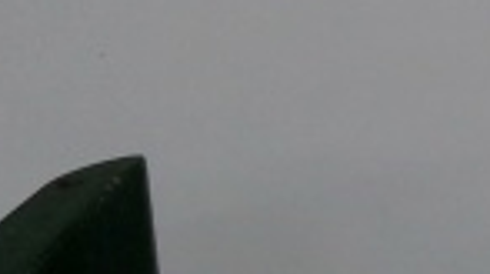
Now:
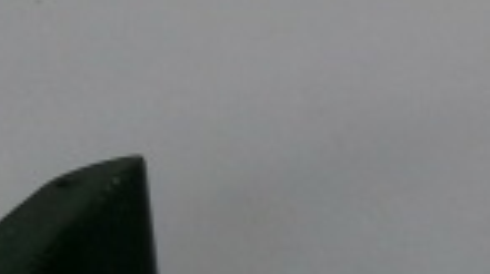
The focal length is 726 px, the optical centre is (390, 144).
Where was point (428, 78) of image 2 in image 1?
[467, 153]
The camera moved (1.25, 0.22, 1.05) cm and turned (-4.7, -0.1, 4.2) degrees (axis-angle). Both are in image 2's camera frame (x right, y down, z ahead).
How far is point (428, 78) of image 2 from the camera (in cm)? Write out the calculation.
In image 1: (467, 153)
Lens distortion: small
With the camera's turn undone = (467, 153) rotated by (4.7, 0.1, -4.2) degrees = (467, 88)
Disparity in x = 467 - 428 = 39 px
Pixels from centre = 467 - 390 = 77 px
Depth = (focal length · move right - pixels from centre · move ahead) / disparity = (726 · 1.25 - 77 · 1.05) / 39 = (907.5 - 80.85) / 39 = 826.65 / 39 = 21.2 cm
